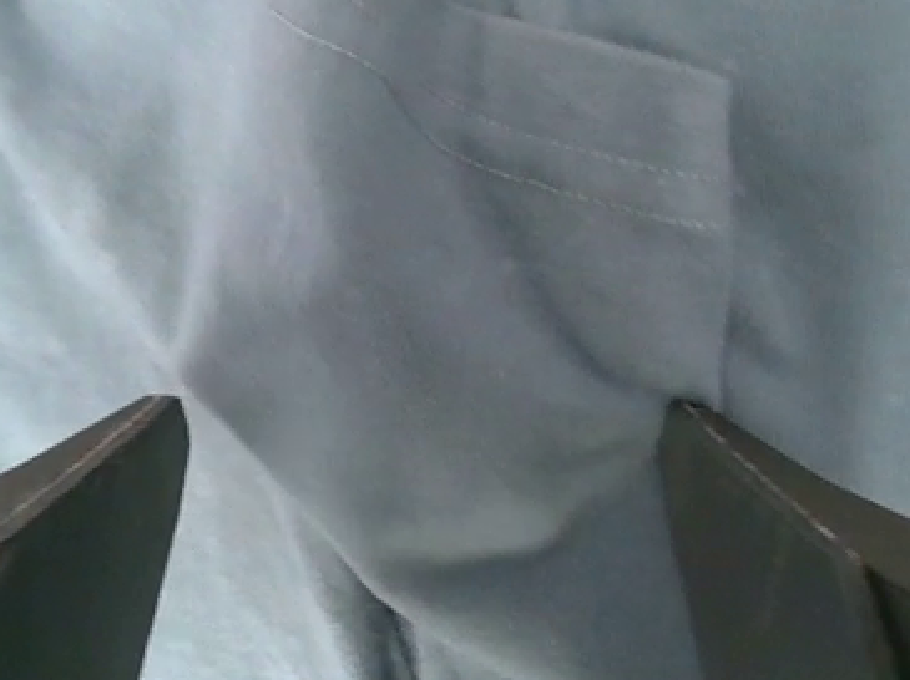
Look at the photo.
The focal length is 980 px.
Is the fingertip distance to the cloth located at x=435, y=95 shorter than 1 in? Nope
